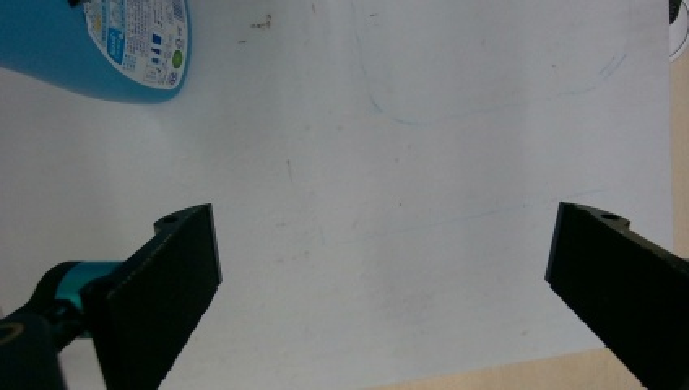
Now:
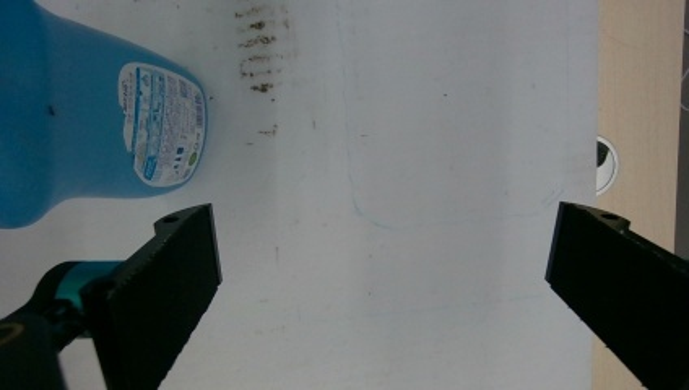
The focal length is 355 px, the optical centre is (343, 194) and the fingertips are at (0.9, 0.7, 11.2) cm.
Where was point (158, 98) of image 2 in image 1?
out of view
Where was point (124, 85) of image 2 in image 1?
out of view
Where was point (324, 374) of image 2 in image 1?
[358, 302]
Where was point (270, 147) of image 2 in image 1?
[266, 42]
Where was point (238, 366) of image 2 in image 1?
[262, 300]
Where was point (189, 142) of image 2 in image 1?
[168, 33]
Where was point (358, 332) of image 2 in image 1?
[391, 250]
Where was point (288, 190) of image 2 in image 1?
[293, 92]
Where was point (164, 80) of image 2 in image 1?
out of view
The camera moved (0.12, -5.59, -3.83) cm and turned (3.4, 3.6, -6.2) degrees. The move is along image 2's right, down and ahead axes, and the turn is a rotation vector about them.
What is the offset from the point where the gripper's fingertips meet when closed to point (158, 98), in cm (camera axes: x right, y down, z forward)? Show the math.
In image 1: out of view, so can't triangulate
Estimated depth ≈ 19.1 cm
Right of the camera ≈ -10.1 cm
Down from the camera ≈ -5.2 cm
Offset = (right, down, depth) - fingertips = (-10.1, -5.2, 19.1) - (0.9, 0.7, 11.2) = (-11.0, -5.9, 7.9) cm
Is that point where the fingertips would close? no
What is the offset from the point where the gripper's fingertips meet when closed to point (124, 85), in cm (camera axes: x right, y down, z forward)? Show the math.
In image 1: out of view, so can't triangulate
Estimated depth ≈ 15.9 cm
Right of the camera ≈ -10.0 cm
Down from the camera ≈ -4.9 cm
Offset = (right, down, depth) - fingertips = (-10.0, -4.9, 15.9) - (0.9, 0.7, 11.2) = (-10.9, -5.6, 4.7) cm
Is that point where the fingertips would close? no
